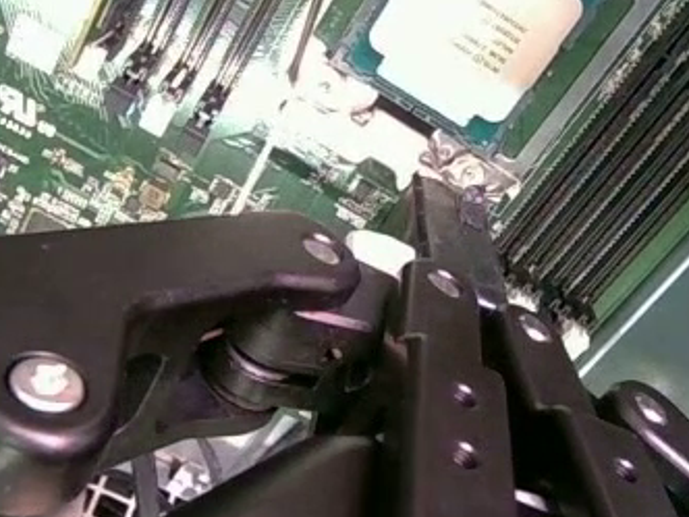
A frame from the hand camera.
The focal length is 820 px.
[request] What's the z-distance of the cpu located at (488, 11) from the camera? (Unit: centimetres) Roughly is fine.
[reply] approx. 20 centimetres
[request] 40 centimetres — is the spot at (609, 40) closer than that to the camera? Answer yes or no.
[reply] yes
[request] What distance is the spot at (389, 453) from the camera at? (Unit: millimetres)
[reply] approx. 84 millimetres
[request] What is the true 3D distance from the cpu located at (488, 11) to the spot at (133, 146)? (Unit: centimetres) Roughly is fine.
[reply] approx. 11 centimetres
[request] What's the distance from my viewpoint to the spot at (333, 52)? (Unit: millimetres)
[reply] approx. 216 millimetres
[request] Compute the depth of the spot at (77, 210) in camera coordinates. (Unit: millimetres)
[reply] approx. 248 millimetres
